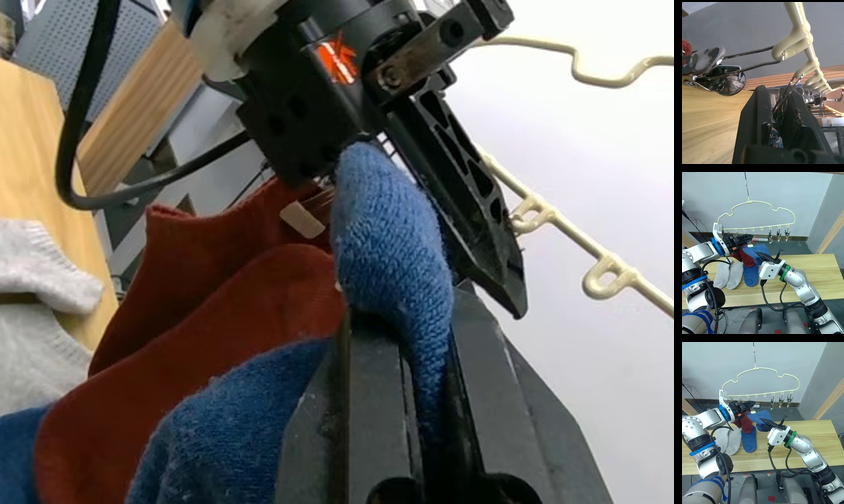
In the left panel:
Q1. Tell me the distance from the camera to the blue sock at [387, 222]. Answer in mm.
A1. about 80 mm

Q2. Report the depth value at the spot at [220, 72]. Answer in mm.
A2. about 163 mm

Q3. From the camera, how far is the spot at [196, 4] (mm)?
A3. about 158 mm

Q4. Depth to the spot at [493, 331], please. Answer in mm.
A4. about 77 mm

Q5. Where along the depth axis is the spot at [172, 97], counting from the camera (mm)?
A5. about 502 mm

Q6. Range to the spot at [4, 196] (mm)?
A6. about 416 mm

